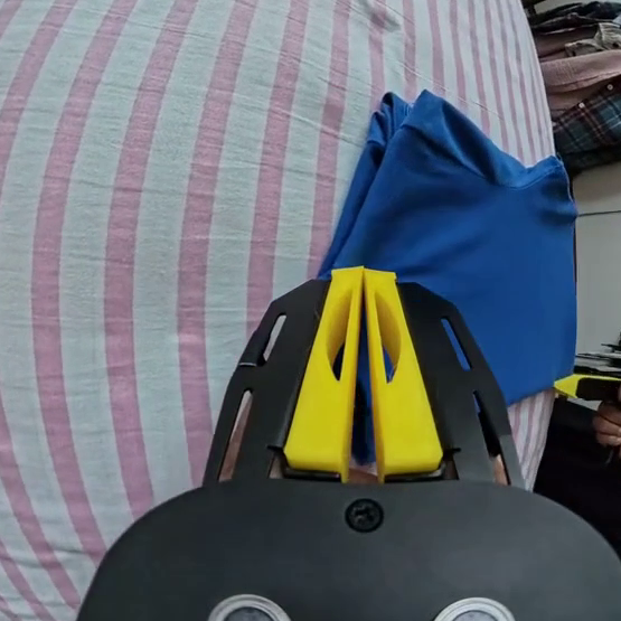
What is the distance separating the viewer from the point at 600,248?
2.509 feet

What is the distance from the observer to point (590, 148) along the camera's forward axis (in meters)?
0.623

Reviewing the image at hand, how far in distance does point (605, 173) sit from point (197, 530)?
1.297m

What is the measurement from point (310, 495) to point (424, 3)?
314 millimetres

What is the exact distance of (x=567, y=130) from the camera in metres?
0.623

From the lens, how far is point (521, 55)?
0.253 m

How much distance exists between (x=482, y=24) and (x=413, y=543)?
41.0 centimetres

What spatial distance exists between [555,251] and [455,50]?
252 millimetres

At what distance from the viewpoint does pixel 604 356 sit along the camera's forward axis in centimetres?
76.1

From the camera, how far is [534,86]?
273mm

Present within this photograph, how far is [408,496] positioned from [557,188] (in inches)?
14.97

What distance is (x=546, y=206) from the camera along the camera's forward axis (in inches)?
10.50

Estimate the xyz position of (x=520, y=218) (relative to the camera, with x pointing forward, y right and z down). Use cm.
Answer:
(24.4, 19.8, -8.4)

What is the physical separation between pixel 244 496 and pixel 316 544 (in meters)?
0.016

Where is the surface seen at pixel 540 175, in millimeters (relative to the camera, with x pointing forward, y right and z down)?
(252, 242, -139)

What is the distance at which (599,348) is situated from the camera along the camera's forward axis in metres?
0.795

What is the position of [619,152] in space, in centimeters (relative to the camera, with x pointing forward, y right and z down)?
(57.7, 94.9, -46.6)

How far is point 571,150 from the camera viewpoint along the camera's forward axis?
66.1 centimetres
